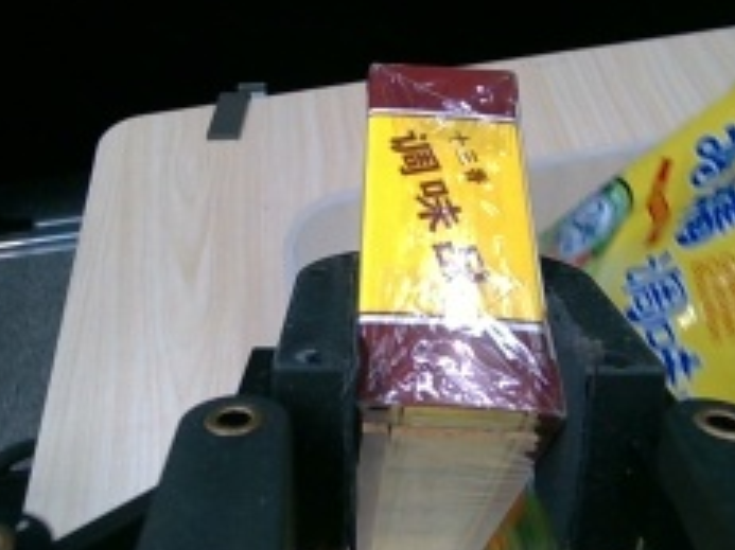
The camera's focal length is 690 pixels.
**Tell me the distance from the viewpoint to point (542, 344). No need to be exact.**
Somewhere near 8 centimetres.

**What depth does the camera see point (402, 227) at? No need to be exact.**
Maybe 9 centimetres.

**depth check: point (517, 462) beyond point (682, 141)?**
No.

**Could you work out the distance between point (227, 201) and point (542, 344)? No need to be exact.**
My estimate is 35 centimetres.

